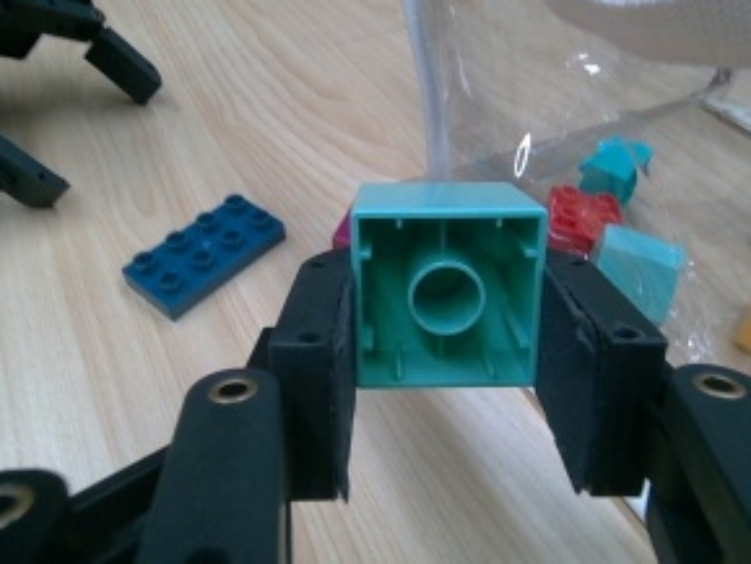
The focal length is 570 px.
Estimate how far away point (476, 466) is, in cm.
19.2
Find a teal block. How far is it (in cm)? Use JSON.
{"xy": [640, 261], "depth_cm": 21.8}
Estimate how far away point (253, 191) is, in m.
0.283
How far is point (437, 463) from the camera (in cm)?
19.2
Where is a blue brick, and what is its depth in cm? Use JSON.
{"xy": [178, 271], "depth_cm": 23.1}
